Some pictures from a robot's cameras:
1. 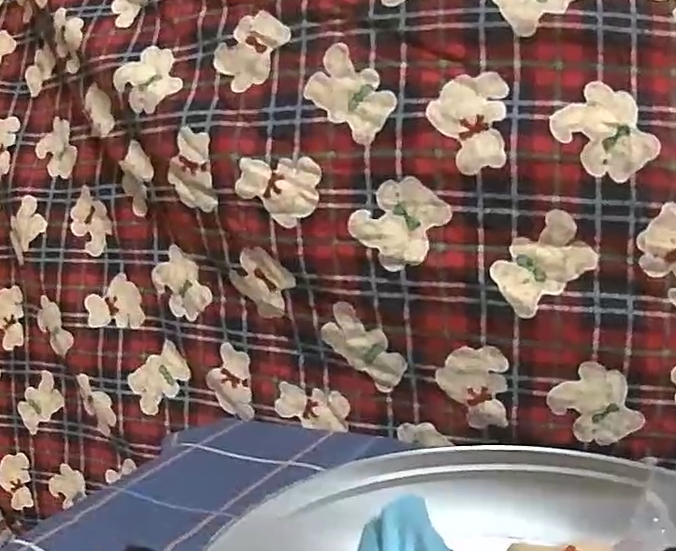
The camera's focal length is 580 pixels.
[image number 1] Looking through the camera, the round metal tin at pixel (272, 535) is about 238 mm away.
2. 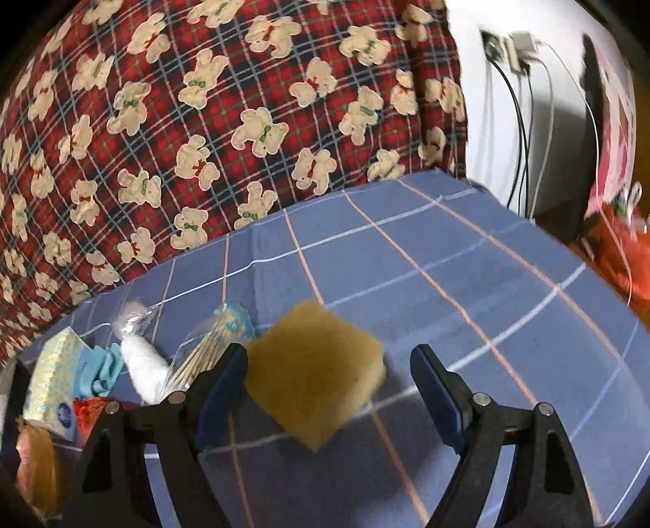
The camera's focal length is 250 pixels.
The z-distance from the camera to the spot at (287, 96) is 253 mm.
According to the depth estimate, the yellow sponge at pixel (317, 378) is 112 mm from the camera.
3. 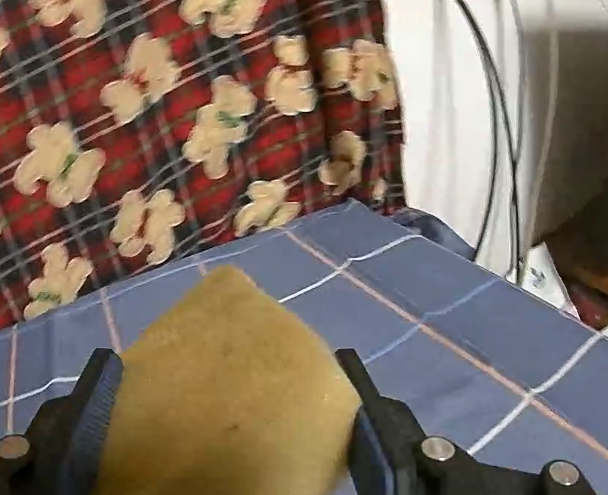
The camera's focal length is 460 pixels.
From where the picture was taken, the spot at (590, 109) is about 691 mm away.
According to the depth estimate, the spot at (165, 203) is 389 mm from the camera.
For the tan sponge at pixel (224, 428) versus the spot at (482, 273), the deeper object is the spot at (482, 273).
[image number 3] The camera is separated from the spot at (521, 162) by 625 mm.
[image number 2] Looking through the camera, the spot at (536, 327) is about 135 mm away.
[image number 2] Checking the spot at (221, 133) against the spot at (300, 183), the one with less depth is the spot at (221, 133).
